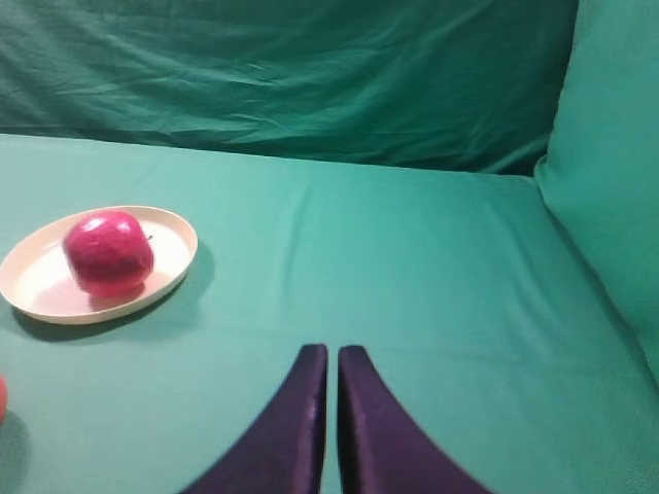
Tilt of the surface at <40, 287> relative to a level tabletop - 1 deg
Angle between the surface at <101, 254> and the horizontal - 61 deg
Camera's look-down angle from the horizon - 36 deg
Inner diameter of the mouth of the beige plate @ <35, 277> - 18 centimetres
